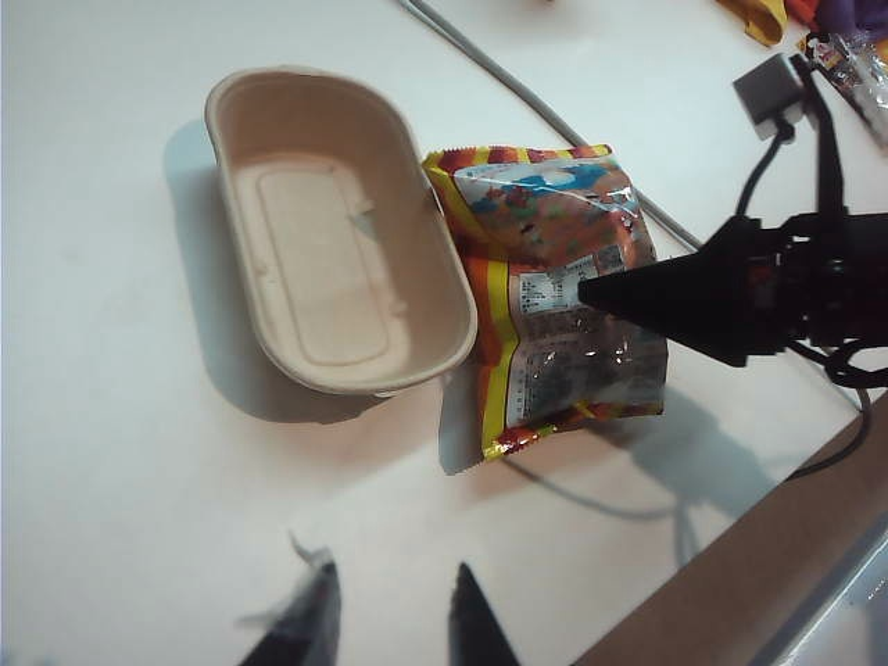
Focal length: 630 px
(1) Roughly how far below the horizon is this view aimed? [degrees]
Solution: 55°
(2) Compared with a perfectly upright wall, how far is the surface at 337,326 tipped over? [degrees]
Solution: 88°
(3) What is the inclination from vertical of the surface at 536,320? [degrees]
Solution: 44°
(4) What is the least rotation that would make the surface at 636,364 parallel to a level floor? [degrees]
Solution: 45°
